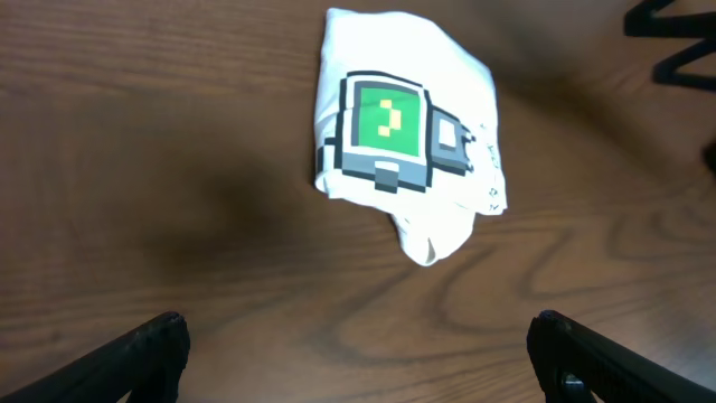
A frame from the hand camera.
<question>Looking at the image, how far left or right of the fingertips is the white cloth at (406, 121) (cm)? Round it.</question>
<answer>4 centimeters right</answer>
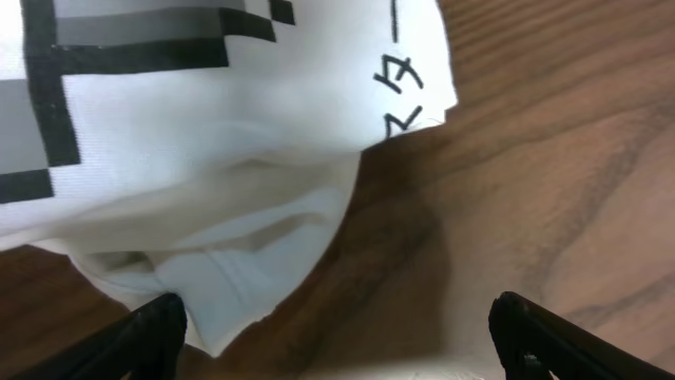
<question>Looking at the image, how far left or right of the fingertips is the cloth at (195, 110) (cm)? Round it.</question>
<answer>3 centimeters left</answer>
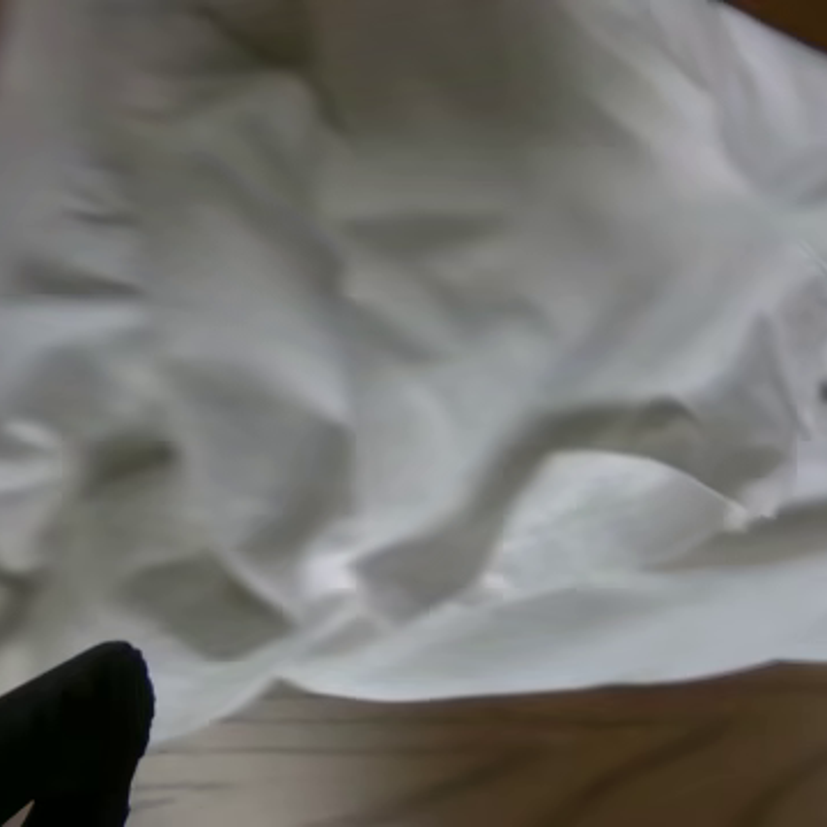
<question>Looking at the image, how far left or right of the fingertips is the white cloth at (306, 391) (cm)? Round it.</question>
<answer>5 centimeters left</answer>
